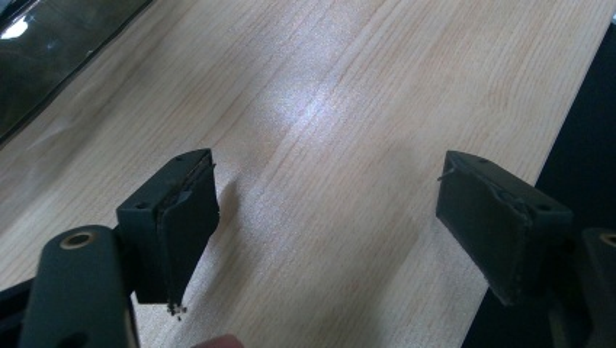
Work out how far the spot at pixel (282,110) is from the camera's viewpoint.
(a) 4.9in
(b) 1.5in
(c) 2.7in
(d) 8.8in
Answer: (a) 4.9in
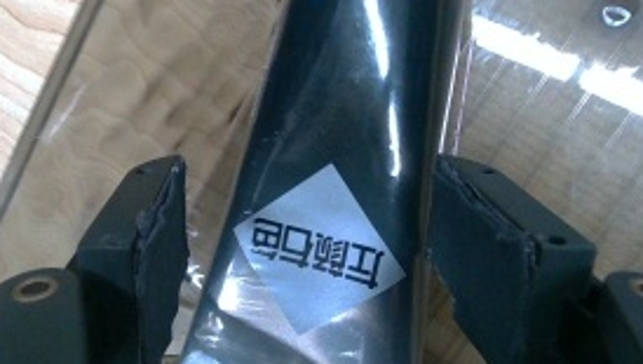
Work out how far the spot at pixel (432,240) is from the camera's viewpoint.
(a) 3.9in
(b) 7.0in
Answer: (a) 3.9in
